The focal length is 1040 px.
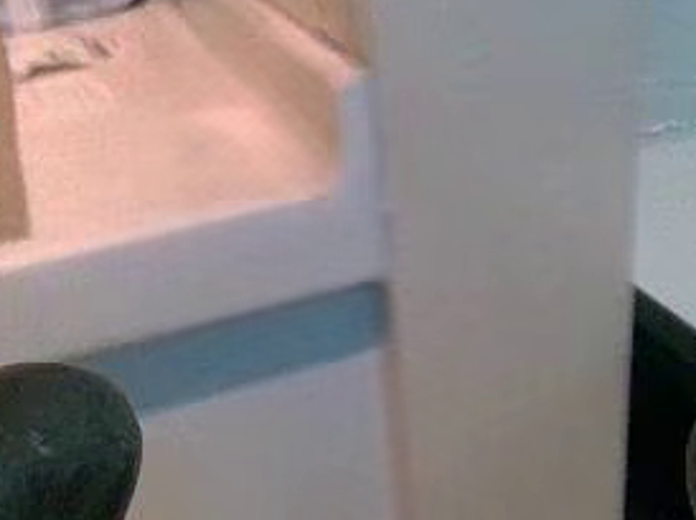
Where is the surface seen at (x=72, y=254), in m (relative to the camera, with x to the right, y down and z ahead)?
(-0.081, -0.001, 0.304)

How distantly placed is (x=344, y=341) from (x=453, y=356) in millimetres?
43

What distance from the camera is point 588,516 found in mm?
432

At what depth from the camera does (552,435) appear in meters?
0.41

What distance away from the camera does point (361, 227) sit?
0.33 m

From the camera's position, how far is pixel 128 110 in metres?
0.43

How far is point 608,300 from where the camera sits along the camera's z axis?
0.38 meters

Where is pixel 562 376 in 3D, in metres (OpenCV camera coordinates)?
(0.081, 0.045, 0.392)

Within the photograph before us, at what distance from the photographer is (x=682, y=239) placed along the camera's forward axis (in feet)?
1.48

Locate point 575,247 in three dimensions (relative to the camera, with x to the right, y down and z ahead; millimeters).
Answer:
(80, -4, 366)

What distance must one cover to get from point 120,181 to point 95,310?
0.06 m

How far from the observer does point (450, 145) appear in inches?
13.06

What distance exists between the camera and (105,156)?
37.7 centimetres

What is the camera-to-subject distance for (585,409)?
404 millimetres

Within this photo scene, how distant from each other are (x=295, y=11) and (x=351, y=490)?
17.7 cm
